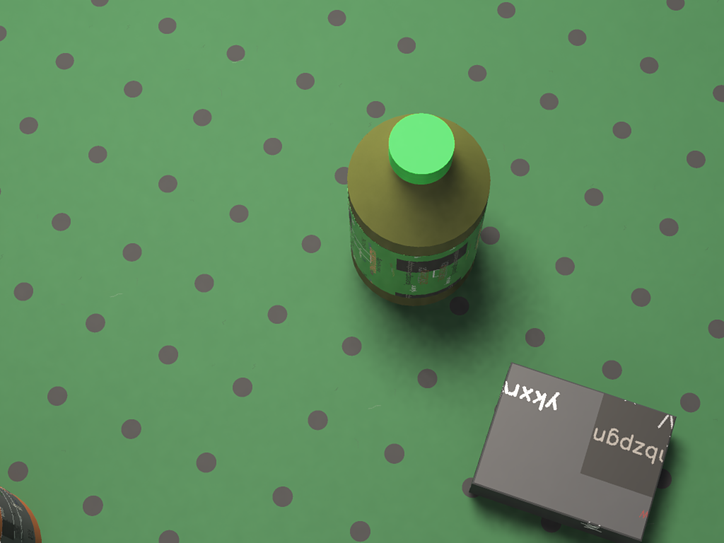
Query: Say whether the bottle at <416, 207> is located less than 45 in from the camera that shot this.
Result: yes
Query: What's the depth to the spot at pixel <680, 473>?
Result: Roughly 28.6 in.
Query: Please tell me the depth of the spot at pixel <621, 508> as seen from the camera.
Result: Depth: 27.2 in.
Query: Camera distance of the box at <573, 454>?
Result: I'd estimate 27.6 in.
